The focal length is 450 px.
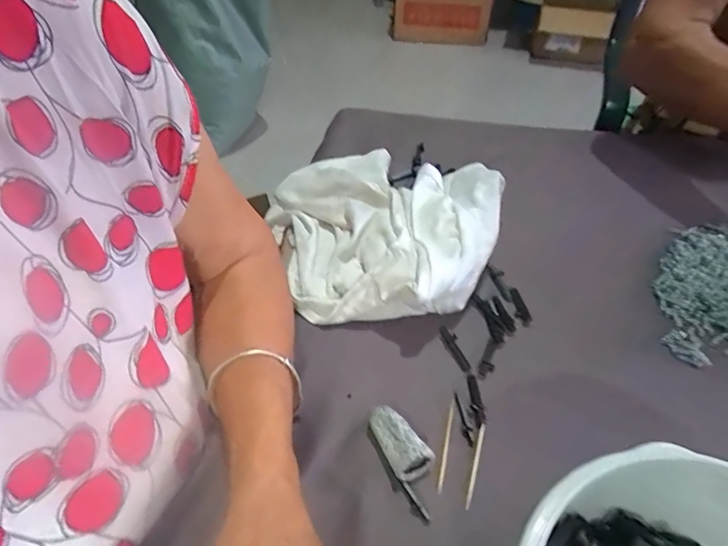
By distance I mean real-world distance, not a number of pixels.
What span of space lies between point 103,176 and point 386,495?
23.2 cm

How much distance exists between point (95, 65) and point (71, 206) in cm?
6.0

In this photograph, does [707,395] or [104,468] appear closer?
[104,468]

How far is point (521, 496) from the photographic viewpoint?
266 millimetres

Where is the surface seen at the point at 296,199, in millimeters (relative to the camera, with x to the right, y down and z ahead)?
(-65, -72, 438)

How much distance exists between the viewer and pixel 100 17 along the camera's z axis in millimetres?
189

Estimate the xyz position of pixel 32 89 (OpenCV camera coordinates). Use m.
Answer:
(-0.127, -0.071, 0.174)

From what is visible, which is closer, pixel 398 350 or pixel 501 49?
pixel 398 350

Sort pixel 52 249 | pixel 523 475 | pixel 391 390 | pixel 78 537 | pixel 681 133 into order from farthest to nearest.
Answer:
1. pixel 681 133
2. pixel 391 390
3. pixel 523 475
4. pixel 78 537
5. pixel 52 249

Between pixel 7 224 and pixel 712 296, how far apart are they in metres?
0.44

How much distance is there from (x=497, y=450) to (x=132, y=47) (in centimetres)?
30.2

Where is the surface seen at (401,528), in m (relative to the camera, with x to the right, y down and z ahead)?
(0.021, 0.146, 0.259)

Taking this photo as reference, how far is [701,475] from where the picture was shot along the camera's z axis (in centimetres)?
21.4

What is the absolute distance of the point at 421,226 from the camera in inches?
14.29

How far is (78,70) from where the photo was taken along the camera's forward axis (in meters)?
0.18

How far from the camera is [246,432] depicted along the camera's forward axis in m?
0.24

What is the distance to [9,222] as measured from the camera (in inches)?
6.80

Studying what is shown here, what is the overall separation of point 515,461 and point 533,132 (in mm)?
388

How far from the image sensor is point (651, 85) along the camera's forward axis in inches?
17.67

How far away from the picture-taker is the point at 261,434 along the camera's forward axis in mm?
240

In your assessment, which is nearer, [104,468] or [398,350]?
[104,468]

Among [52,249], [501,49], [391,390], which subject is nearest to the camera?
[52,249]

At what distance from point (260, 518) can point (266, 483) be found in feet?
0.05
